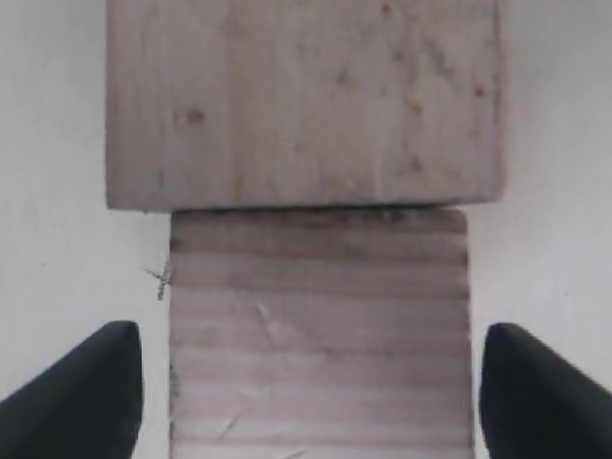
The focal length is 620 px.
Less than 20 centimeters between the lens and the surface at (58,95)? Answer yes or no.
Yes.
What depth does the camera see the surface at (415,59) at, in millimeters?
89 millimeters.
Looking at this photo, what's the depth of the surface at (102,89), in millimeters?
153 millimeters.
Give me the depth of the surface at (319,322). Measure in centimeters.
10.3 centimeters.
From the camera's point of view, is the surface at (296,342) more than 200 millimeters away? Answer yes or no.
No.
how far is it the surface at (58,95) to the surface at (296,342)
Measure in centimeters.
9.4 centimeters.
